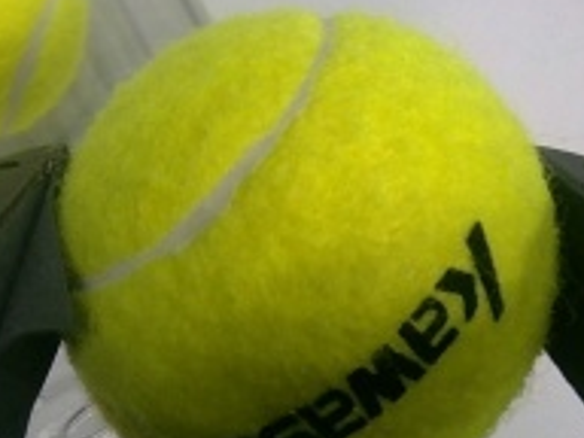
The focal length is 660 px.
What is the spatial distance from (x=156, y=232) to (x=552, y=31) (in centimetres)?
21.8

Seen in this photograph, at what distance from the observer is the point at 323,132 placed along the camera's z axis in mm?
63

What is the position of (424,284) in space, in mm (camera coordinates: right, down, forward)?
(12, 6, 62)

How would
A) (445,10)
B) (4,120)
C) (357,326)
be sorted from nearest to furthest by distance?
(357,326) < (4,120) < (445,10)

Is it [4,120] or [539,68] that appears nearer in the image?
[4,120]

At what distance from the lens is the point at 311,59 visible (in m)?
0.07

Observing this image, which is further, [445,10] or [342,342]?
[445,10]

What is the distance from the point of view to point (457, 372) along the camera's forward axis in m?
0.07

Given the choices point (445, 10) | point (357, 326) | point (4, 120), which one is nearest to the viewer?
point (357, 326)

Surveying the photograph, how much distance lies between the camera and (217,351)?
0.06 meters

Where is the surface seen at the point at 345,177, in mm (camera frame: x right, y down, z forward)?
(5, -4, 61)

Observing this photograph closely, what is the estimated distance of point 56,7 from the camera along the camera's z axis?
14.6cm

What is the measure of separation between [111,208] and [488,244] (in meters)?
0.04

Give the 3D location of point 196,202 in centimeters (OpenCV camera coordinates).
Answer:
(-0.9, -0.2, 6.2)

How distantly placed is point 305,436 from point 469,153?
0.106 feet

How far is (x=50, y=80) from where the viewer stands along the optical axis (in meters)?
0.15

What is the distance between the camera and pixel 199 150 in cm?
6.4

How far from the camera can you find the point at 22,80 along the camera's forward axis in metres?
0.15

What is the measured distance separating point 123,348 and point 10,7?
99 mm

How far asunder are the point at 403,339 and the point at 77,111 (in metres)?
0.16

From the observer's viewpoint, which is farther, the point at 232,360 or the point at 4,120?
the point at 4,120

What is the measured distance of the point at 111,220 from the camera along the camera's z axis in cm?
6.8
